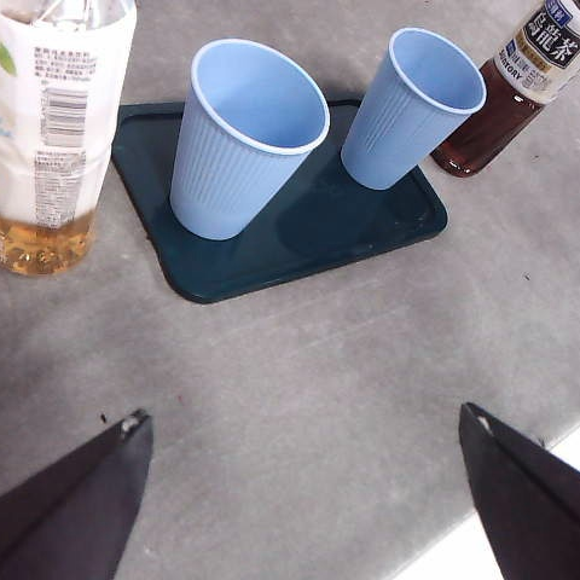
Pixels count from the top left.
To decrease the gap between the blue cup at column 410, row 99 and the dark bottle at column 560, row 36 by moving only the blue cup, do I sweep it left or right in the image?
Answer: Right.
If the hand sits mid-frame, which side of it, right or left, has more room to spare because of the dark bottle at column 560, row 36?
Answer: Left.
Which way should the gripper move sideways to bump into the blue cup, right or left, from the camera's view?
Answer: Right.
